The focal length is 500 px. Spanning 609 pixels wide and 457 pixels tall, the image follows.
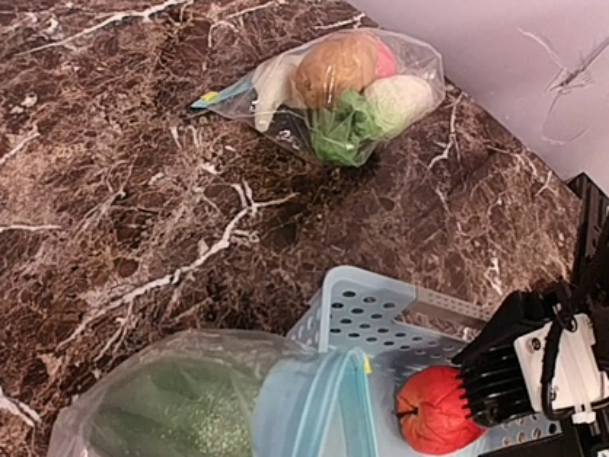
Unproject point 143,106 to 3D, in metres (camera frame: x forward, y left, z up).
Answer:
(0.406, 0.137, 0.106)

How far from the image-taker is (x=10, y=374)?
0.844 feet

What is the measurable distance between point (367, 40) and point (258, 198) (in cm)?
16.1

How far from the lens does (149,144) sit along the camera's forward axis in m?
0.39

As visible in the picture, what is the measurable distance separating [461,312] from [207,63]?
33.1cm

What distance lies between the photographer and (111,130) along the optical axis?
38.1cm

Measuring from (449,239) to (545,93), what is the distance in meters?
0.36

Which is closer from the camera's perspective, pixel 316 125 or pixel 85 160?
pixel 85 160

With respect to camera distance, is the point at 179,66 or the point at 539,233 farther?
the point at 539,233

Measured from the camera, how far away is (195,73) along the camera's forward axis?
452 mm

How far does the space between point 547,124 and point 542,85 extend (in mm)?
65

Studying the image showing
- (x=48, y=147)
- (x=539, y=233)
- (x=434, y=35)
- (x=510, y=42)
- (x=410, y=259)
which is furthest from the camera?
(x=434, y=35)

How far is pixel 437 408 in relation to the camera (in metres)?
0.30

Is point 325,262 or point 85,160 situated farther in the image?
point 325,262

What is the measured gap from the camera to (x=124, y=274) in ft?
1.06

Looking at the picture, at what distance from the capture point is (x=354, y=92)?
370 mm

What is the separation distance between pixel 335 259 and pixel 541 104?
481 millimetres

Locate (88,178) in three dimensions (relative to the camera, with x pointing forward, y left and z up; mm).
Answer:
(349, 161, 39)

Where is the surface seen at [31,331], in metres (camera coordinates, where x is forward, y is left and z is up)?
(0.277, 0.171, -0.062)

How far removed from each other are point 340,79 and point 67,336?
0.27 metres

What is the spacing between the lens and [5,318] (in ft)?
0.89

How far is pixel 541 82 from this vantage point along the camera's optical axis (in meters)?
0.66

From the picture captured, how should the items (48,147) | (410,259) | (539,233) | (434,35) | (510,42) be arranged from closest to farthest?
(48,147), (410,259), (539,233), (510,42), (434,35)
